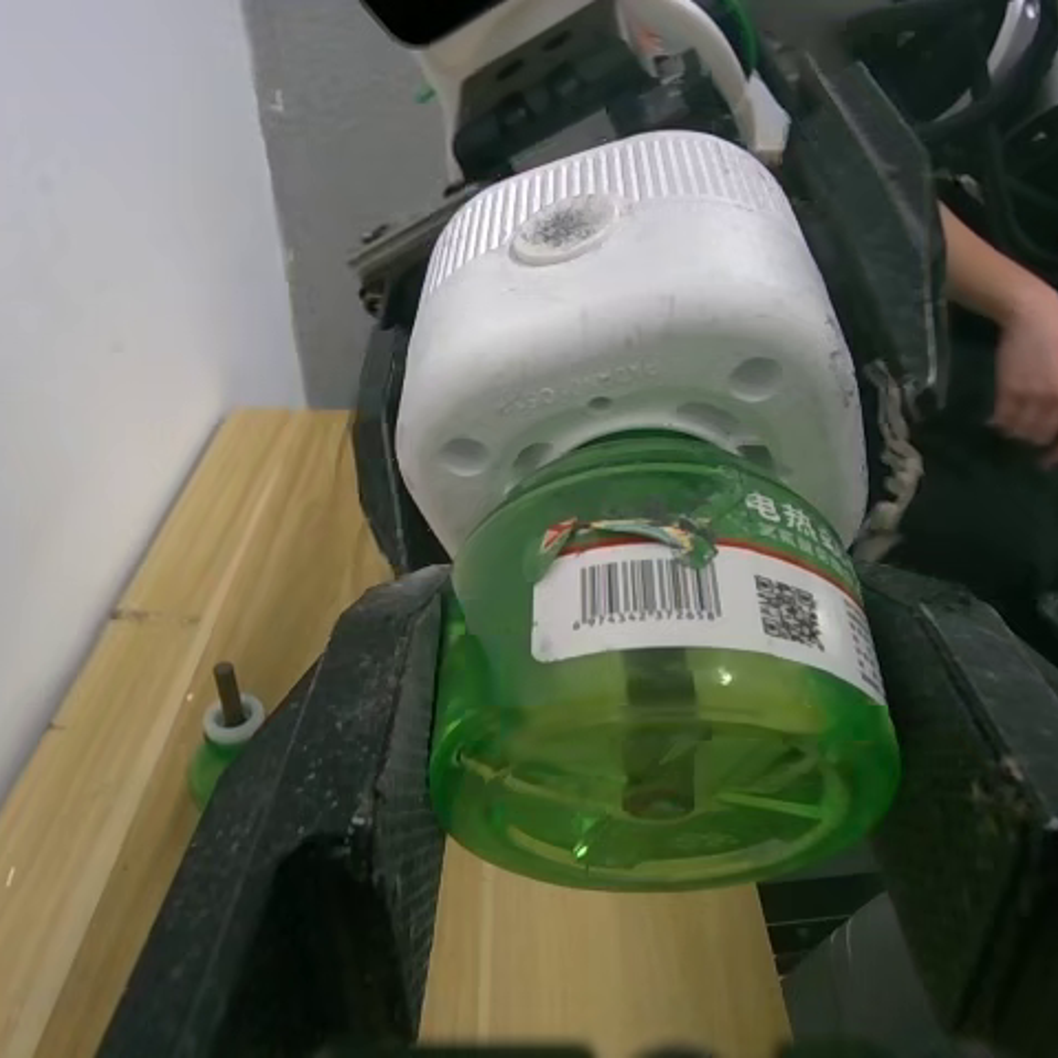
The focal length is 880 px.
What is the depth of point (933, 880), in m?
0.07
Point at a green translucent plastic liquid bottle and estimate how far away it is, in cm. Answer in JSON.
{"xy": [666, 717], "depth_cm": 6.3}
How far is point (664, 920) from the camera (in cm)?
30.2
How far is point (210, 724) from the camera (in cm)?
30.9
